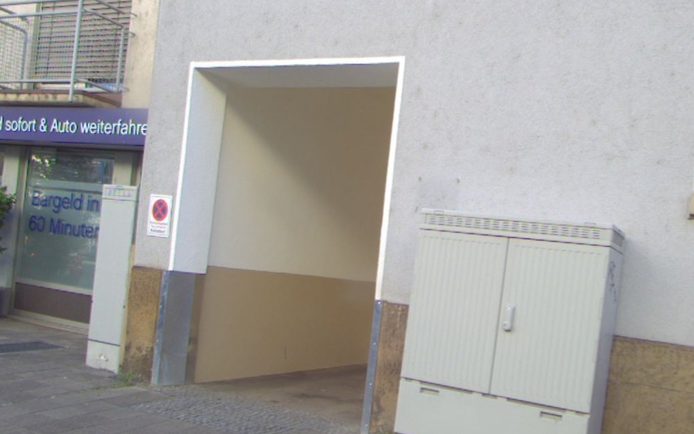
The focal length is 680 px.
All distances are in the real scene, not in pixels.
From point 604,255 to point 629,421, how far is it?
1.22 meters

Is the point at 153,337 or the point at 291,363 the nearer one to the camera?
the point at 153,337

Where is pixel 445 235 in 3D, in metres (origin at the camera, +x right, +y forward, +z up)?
(0.71, 4.84, -0.13)

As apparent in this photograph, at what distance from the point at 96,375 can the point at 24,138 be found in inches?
161

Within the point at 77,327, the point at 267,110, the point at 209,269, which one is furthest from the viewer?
the point at 77,327

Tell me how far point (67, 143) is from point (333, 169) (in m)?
3.41

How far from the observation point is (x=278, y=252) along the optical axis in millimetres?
8379

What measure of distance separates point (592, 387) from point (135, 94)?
745 centimetres

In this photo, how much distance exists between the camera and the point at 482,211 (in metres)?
5.30

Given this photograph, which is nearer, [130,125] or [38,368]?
[38,368]

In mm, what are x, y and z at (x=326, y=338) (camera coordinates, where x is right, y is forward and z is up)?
(-266, 9333, -1607)

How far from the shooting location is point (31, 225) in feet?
35.0

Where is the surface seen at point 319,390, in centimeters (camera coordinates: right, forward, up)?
(-30, 773, -191)

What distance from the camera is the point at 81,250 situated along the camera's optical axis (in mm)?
9930

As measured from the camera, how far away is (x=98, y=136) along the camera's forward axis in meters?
9.18

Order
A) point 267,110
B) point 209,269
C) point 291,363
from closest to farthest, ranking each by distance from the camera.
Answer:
point 209,269 < point 267,110 < point 291,363

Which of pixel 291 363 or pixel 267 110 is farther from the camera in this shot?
pixel 291 363

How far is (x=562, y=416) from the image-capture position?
418 centimetres

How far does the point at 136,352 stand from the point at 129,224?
1.29 meters

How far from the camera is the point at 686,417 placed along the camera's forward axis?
427 cm

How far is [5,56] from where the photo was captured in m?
10.8

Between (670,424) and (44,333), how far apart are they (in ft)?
26.6

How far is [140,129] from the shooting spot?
8.80 metres
